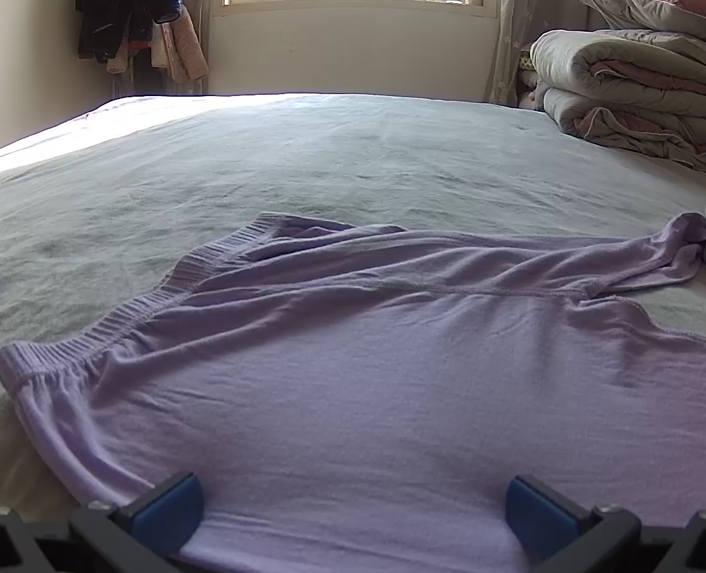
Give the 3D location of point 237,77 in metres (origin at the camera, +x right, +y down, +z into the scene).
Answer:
(-0.626, -1.182, 2.396)

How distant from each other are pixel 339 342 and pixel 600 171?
589mm

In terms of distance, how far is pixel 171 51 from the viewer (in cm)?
215.5

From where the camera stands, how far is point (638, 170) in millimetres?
695

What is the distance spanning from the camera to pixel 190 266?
0.25m

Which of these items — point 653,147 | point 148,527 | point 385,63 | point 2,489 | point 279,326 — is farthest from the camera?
point 385,63

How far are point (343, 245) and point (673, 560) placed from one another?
0.776 feet

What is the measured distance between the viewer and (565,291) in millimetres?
255

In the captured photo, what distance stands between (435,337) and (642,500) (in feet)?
0.38

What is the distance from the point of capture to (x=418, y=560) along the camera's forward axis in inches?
4.48

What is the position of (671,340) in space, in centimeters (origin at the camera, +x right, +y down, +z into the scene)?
(17.4, 2.2, 21.5)

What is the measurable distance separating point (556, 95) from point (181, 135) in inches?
37.51

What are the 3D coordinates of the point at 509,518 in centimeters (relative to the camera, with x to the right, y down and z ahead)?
(4.8, 6.9, 12.5)

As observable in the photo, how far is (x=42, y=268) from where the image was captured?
29.0 cm

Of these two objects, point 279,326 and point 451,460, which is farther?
point 279,326

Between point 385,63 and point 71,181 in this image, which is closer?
point 71,181

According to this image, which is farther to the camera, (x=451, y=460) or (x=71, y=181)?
(x=71, y=181)

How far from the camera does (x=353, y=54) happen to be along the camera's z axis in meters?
2.32

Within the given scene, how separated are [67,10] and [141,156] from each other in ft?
6.85

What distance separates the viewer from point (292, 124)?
0.82 meters

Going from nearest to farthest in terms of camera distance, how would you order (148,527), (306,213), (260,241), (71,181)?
(148,527) < (260,241) < (306,213) < (71,181)

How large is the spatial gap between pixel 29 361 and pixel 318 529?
0.441ft

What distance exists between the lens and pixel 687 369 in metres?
0.20
